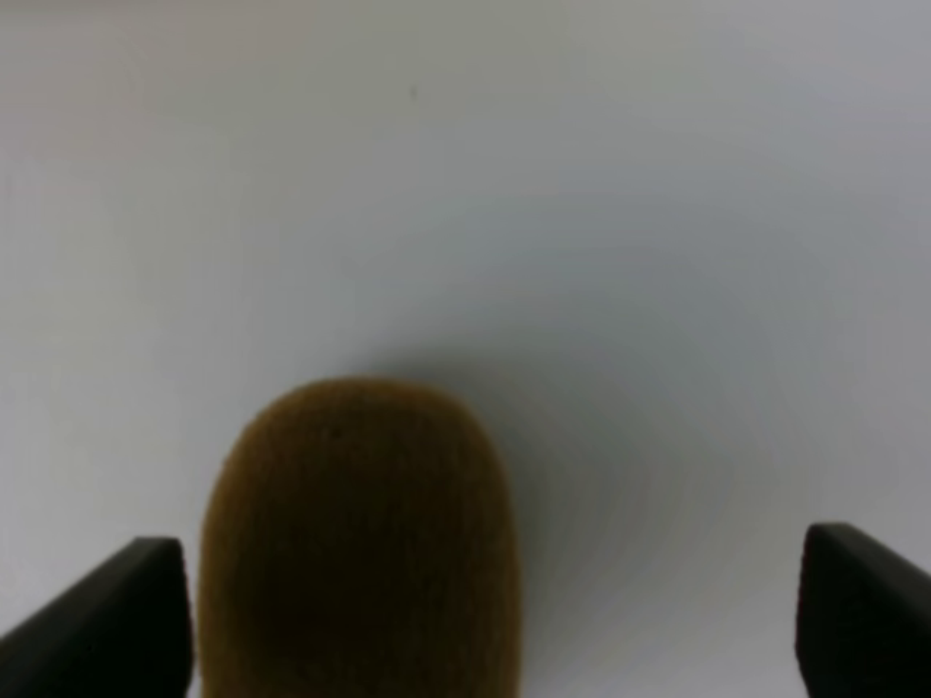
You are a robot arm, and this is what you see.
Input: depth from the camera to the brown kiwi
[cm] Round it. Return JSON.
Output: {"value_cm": 13}
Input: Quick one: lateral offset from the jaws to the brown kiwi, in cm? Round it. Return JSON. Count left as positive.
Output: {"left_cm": 2}
